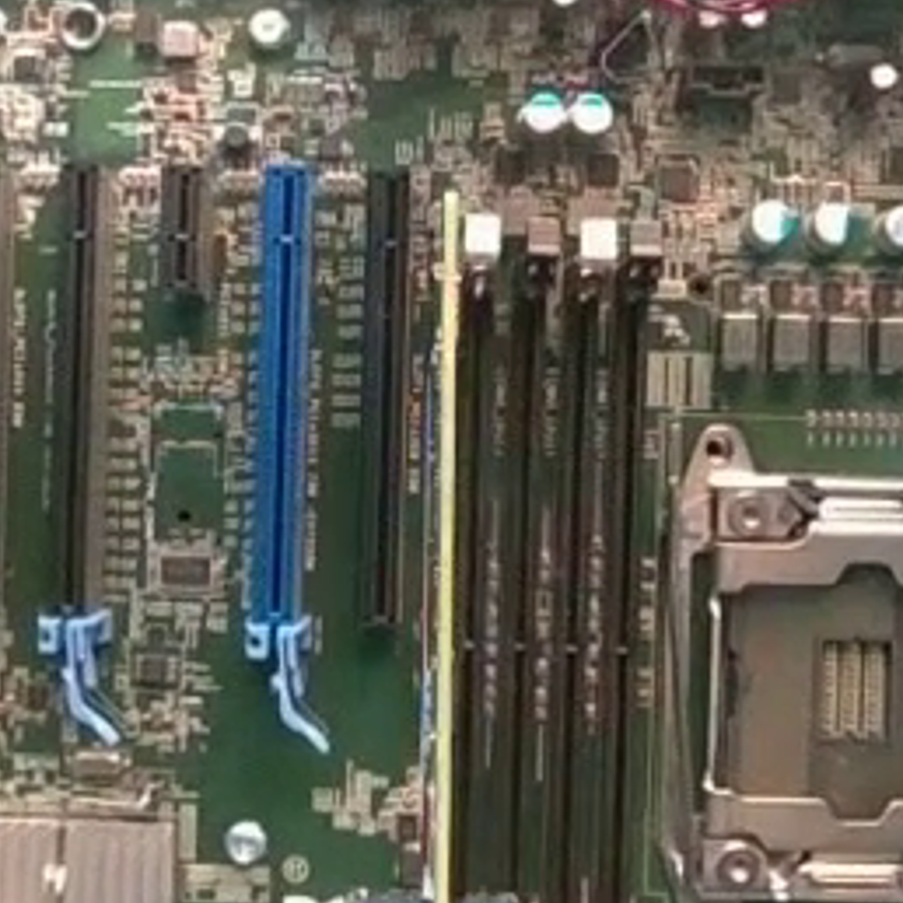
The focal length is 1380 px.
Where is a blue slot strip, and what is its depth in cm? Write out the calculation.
Position in the image: (281, 635)
Opposite edges: (270, 166), (288, 729)
Size in the image = sqrt((288 - 270)^2 + (729 - 166)^2) = 563 px
Actual size ≈ 11.1 cm
Depth = focal length * actual size / size in the image = 1380 * 11.1 / 563 = 27.2 cm
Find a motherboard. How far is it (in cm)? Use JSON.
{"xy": [894, 285], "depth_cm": 28.1}
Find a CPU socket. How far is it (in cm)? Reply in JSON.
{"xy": [855, 757], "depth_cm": 27.8}
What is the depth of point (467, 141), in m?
0.284
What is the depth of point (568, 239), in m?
0.280
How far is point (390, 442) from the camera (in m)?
0.278
